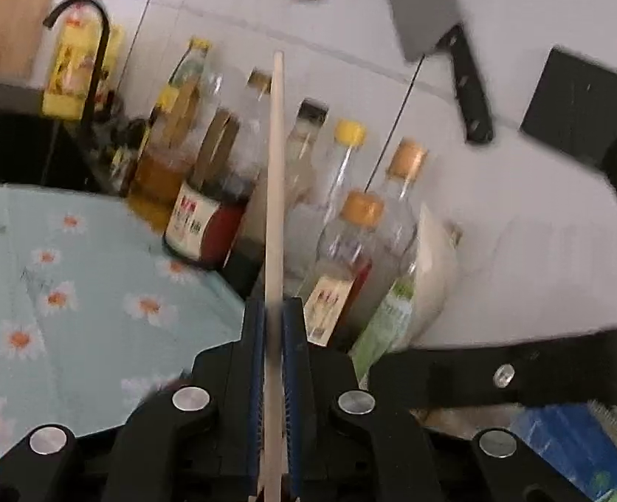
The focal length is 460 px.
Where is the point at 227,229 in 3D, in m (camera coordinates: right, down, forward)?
(-0.098, -0.025, 0.547)

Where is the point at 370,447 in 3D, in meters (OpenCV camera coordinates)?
(0.011, 0.034, 0.074)

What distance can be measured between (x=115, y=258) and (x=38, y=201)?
0.509 feet

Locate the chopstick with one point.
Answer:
(274, 178)

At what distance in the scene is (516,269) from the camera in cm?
38.5

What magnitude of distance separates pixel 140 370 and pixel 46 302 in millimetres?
116

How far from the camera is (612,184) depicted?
0.560 ft

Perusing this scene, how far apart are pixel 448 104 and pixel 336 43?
18.3 centimetres

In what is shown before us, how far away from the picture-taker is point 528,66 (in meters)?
0.365

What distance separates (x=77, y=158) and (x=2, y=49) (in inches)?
13.32

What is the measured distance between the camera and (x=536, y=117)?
1.181ft

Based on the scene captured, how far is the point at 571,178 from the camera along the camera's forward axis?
34.6 cm

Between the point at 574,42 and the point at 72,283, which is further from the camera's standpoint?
the point at 72,283

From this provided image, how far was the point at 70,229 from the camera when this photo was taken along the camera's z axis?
1.682ft

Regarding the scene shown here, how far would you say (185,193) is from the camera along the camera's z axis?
0.547 m

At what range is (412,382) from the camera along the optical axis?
12.8 cm

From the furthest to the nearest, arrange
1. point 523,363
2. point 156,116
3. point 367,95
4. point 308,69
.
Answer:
point 156,116 → point 308,69 → point 367,95 → point 523,363

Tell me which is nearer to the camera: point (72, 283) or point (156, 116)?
point (72, 283)
